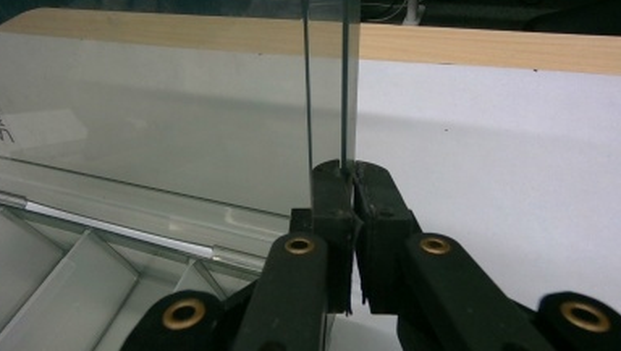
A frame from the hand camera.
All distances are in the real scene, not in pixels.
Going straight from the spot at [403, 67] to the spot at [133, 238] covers 201 mm.
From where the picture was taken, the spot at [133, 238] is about 134 mm away.
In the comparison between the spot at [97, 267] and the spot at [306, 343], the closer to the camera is the spot at [306, 343].
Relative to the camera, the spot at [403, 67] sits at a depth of 246 mm.
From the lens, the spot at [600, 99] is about 199 mm away.
